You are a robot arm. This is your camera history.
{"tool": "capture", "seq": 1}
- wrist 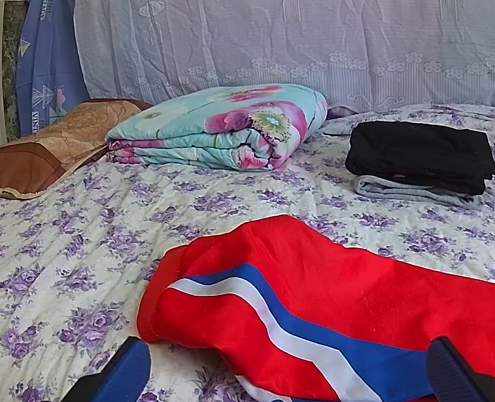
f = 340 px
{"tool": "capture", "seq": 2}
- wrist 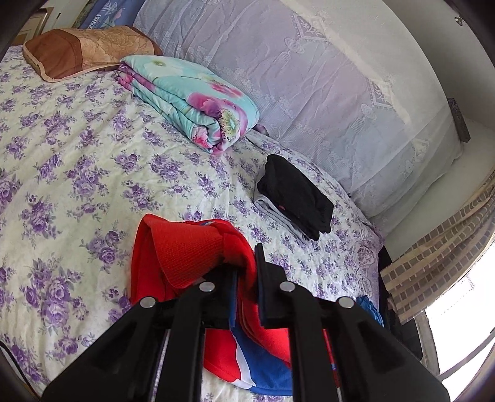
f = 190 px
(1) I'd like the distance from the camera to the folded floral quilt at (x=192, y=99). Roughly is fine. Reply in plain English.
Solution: Approximately 16 inches.
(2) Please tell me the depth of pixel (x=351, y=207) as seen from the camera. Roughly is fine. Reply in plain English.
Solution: Somewhere near 34 inches.
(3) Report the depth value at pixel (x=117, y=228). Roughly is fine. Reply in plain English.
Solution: Estimated at 8 inches.
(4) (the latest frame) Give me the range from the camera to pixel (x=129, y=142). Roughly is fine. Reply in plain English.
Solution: Roughly 11 inches from the viewpoint.
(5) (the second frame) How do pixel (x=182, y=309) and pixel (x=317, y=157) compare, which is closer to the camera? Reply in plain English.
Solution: Pixel (x=182, y=309), by the look of it.
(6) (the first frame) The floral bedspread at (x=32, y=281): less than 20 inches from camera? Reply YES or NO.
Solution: YES
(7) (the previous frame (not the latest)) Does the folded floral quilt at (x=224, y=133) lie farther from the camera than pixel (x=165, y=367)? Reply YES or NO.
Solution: YES
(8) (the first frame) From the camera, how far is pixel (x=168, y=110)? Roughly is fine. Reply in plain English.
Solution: Maybe 32 inches.
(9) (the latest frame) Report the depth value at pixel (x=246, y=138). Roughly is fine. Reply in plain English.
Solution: Somewhere near 30 inches.
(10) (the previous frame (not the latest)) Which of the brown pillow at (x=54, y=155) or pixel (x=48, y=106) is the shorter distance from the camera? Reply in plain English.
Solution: The brown pillow at (x=54, y=155) is in front.
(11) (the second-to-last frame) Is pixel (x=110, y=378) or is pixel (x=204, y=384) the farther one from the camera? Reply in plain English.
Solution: That would be pixel (x=204, y=384).
